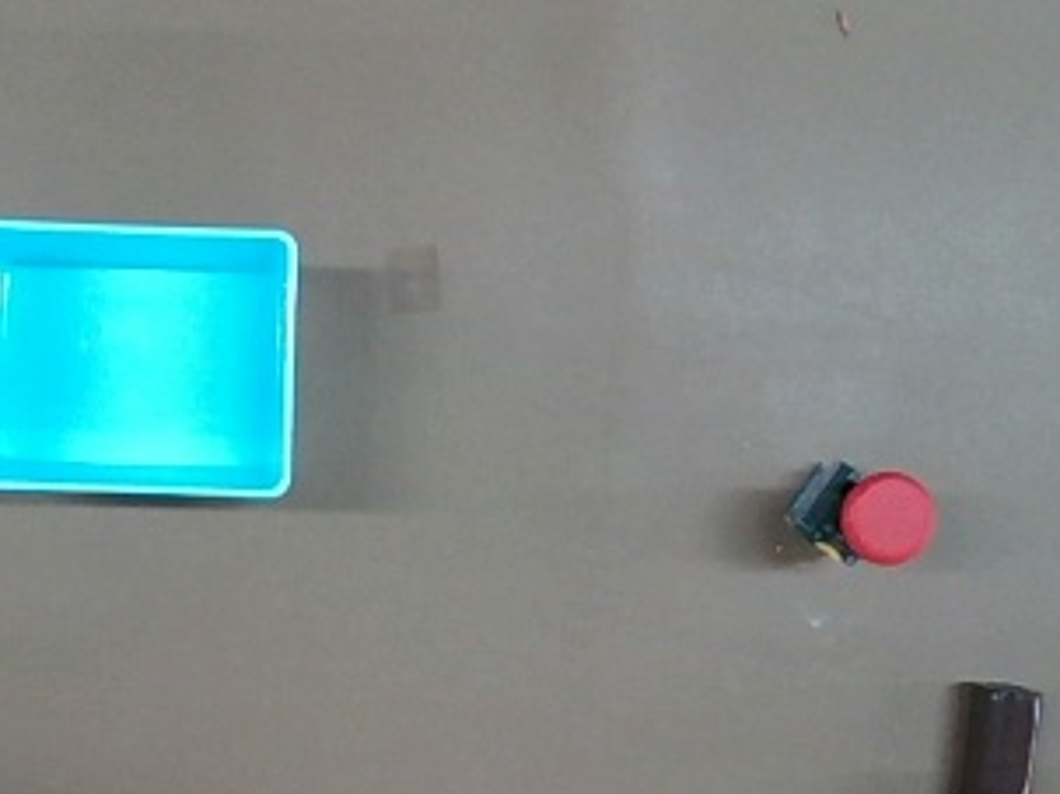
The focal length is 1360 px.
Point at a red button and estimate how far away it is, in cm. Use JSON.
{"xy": [890, 515], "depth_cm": 55.3}
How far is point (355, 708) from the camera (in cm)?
62.6
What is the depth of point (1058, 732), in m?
0.638
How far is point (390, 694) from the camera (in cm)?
62.6
